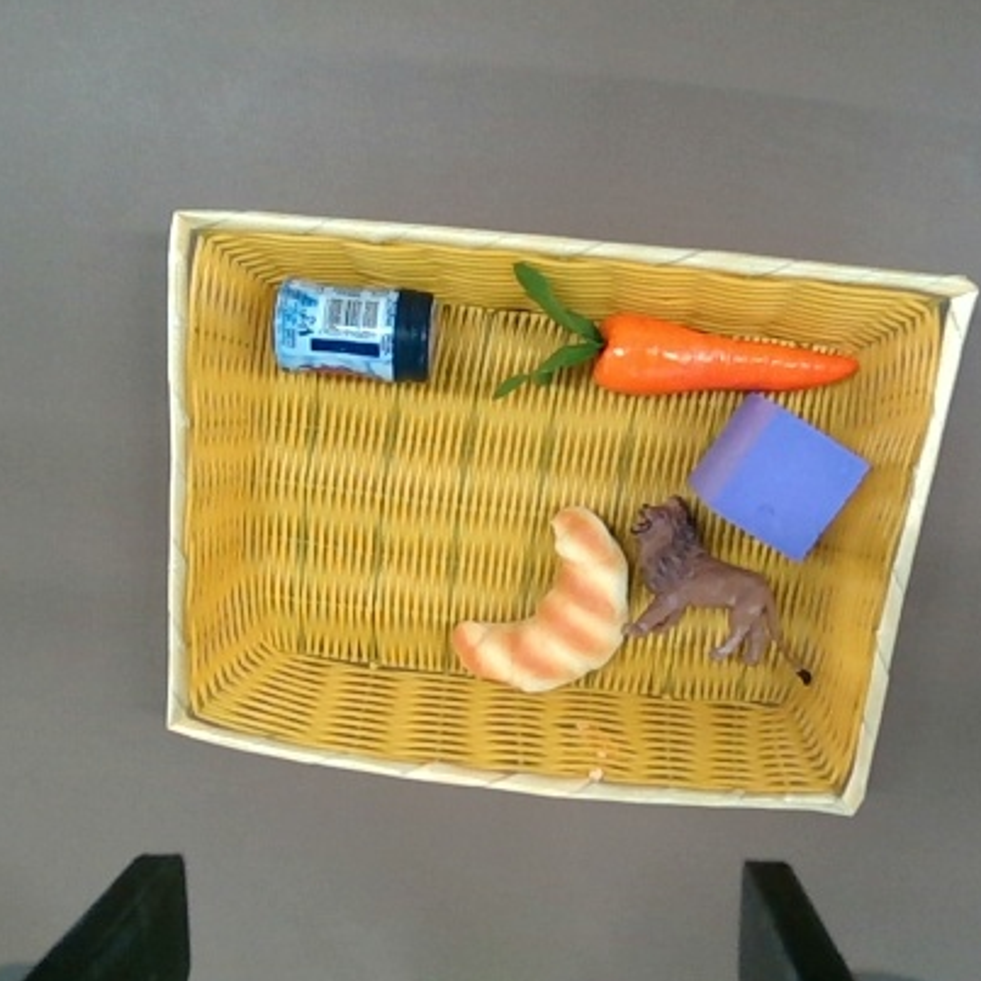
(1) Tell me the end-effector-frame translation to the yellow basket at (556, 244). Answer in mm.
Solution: 23 millimetres to the right, 164 millimetres up, 297 millimetres forward.
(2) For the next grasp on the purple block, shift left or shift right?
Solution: Right.
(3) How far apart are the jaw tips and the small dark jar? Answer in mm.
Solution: 355 millimetres.
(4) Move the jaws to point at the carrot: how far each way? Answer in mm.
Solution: 106 millimetres to the right, 116 millimetres up.
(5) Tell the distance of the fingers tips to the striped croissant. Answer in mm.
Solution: 366 millimetres.
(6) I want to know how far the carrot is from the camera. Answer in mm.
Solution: 489 millimetres.
